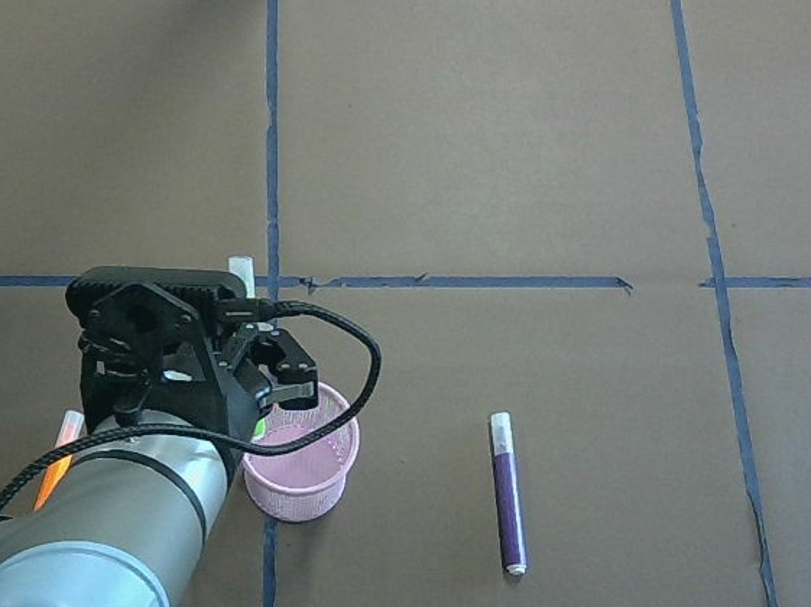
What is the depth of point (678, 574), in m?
0.810
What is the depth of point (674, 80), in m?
0.978
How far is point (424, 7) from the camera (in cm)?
100.8
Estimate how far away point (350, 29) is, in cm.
99.5
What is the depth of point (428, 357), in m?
0.874
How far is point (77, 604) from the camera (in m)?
0.384
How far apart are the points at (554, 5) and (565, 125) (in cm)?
14.4
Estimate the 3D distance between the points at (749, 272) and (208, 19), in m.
0.564
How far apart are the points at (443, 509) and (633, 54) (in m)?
0.503
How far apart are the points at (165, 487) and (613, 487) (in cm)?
49.5
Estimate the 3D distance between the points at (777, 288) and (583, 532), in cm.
29.5
